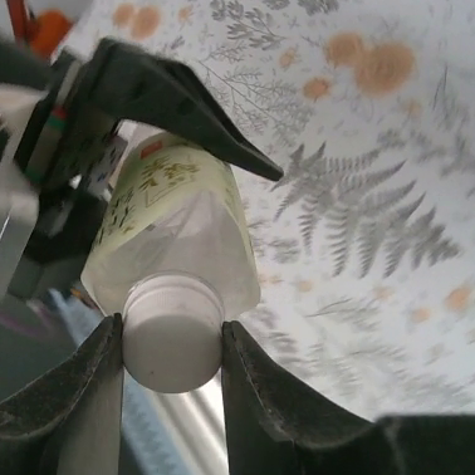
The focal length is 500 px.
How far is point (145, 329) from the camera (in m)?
0.137
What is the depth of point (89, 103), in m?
0.178
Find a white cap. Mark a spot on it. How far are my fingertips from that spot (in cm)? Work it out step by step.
Where the fingertips would meet: pixel (175, 328), depth ≈ 14.9 cm
White cap: pixel (172, 342), depth ≈ 11.9 cm
Ahead = object depth − fingertip depth = 11.9 − 14.9 = -3.0 cm
Right of the fingertips ≈ 0.0 cm
Down from the fingertips ≈ 0.0 cm
Total distance = √(ahead² + right² + down²) = √((-3.0)² + 0.0² + 0.0²) = 3.0 cm
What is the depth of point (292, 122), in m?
0.437
